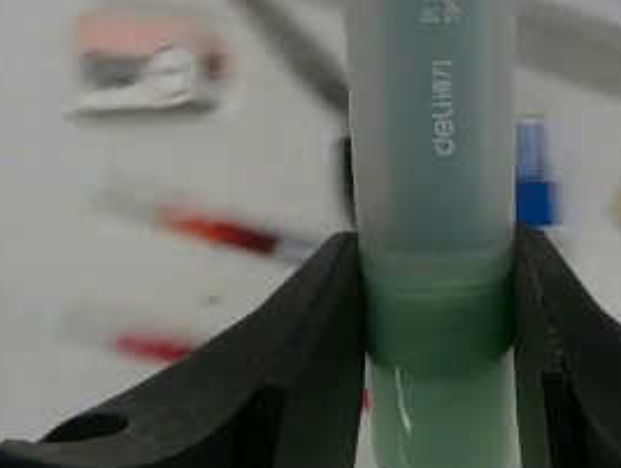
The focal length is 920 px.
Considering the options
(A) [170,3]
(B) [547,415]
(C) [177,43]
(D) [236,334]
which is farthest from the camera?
(A) [170,3]

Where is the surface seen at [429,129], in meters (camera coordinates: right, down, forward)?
(0.016, -0.014, 0.126)

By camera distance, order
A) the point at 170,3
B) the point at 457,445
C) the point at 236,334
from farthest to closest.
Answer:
the point at 170,3, the point at 457,445, the point at 236,334

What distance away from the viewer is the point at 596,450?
64 millimetres

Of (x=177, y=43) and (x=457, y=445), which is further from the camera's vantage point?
(x=177, y=43)

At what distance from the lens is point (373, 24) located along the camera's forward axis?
121 millimetres

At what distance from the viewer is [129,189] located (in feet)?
1.321

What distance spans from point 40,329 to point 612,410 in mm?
373

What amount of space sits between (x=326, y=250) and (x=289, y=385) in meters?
0.048

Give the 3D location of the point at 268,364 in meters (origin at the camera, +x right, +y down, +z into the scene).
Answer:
(-0.004, 0.013, 0.094)

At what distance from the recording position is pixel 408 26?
0.120 m

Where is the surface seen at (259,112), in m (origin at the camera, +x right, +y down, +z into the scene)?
(-0.020, -0.049, 0.380)

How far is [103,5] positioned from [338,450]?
1.079ft

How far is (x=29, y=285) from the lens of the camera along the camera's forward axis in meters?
0.422

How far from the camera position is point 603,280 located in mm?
333

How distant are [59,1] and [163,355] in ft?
0.518

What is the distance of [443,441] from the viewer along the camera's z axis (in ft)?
0.479

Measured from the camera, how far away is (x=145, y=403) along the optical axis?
0.086 m

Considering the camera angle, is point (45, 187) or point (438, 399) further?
point (45, 187)

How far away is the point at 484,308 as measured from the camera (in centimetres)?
13.6

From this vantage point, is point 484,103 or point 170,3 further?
point 170,3

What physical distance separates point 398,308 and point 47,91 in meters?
0.313

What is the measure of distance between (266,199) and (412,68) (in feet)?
0.853
